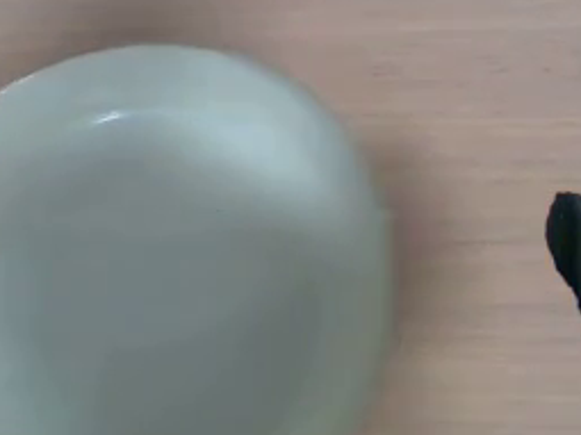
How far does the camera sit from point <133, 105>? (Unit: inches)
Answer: About 9.5in
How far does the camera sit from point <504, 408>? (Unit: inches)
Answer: About 7.8in
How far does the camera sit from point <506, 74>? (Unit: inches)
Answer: About 9.3in
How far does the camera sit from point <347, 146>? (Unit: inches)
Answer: About 8.5in
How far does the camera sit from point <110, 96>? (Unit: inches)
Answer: About 9.5in
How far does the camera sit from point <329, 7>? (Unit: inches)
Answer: About 10.1in
